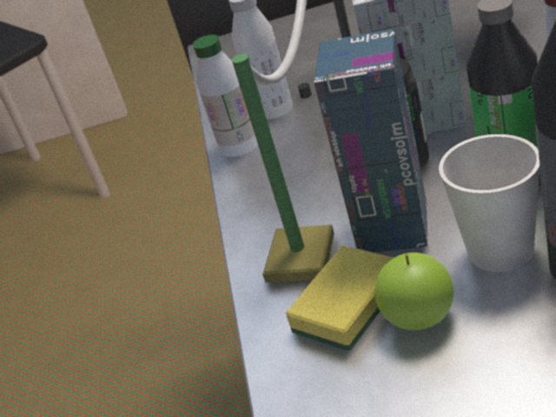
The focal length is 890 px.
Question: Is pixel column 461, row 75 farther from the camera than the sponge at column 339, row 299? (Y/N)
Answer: Y

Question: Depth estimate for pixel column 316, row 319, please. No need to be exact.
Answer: 30 in

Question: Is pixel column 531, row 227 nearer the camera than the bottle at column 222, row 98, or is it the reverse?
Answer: pixel column 531, row 227

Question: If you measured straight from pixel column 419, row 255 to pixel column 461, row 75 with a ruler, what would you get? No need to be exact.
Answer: 16 in

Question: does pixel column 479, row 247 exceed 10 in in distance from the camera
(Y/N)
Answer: Y

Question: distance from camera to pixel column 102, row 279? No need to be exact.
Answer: 81 in

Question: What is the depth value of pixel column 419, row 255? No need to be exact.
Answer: 29 in

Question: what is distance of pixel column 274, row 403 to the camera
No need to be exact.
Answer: 29 in

